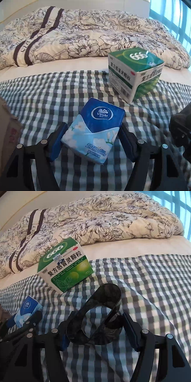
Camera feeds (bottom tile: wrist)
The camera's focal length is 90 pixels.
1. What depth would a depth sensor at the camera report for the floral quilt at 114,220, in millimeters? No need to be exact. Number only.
274
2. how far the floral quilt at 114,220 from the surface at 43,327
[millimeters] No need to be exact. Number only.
398
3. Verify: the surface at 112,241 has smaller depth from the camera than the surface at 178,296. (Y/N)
N
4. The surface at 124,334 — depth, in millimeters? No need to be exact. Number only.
113
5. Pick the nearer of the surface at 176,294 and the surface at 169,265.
surface at 176,294
